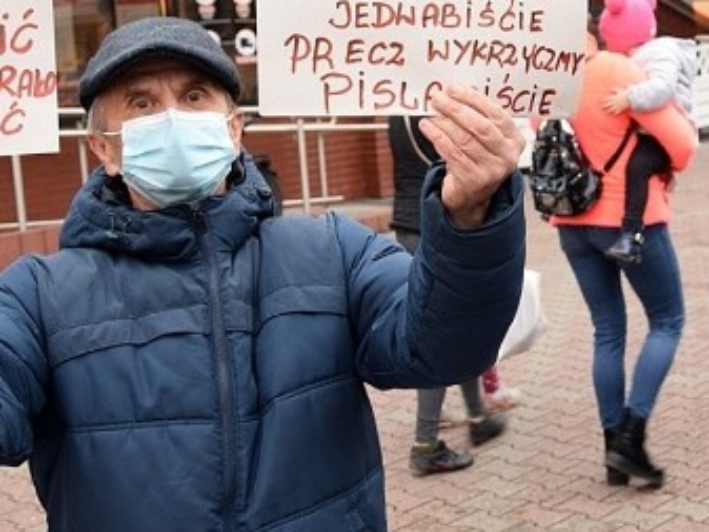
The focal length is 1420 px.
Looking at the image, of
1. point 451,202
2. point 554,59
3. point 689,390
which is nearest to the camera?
point 451,202

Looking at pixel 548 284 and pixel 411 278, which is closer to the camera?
pixel 411 278

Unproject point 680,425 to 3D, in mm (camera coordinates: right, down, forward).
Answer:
(1541, 764, 6665)

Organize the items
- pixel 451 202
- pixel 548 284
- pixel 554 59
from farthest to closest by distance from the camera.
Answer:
1. pixel 548 284
2. pixel 554 59
3. pixel 451 202

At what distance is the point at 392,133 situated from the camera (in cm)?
631

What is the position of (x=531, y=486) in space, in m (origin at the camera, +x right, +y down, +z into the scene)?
(0.75, 0.94, 6.07)

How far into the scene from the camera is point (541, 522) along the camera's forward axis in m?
5.63

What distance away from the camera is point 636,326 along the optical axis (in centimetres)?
875

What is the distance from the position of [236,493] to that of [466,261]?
0.53 m

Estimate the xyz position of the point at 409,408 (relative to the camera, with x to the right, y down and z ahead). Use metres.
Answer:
(0.29, 0.75, 7.53)

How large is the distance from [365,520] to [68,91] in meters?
10.5

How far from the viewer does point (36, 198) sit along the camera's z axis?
12.2 meters

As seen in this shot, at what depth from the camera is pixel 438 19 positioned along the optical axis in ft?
8.36

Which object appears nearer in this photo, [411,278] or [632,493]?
[411,278]

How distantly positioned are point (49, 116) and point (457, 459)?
4.16 metres

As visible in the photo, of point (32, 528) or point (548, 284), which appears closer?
point (32, 528)

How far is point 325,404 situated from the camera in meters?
2.40

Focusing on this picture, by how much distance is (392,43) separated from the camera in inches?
101

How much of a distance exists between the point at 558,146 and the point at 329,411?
3382 mm

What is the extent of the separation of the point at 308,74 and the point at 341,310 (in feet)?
1.46

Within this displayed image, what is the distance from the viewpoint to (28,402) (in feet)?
7.73

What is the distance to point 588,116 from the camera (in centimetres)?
564

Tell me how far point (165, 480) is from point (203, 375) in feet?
0.56
